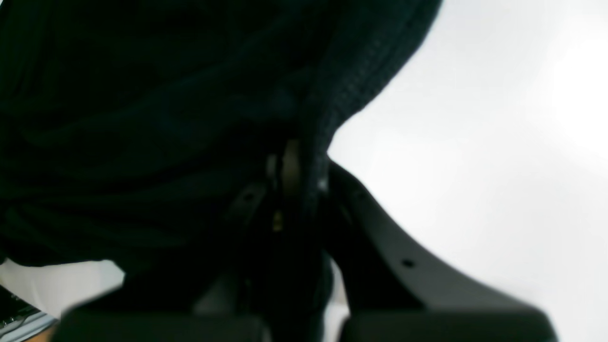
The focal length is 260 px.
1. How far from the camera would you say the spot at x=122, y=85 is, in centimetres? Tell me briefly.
From the viewpoint of this photo, the spot at x=122, y=85 is 15.5 centimetres away.
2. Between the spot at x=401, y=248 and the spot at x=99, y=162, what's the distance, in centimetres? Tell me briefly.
From the spot at x=401, y=248 to the spot at x=99, y=162 it is 18.2 centimetres.
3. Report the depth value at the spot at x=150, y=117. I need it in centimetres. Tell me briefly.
The spot at x=150, y=117 has a depth from the camera of 14.7 centimetres.
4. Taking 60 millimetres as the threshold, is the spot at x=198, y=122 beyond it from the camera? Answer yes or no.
yes
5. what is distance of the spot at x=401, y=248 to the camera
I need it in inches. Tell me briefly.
Looking through the camera, the spot at x=401, y=248 is about 2.4 inches away.
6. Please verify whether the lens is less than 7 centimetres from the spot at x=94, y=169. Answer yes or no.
no
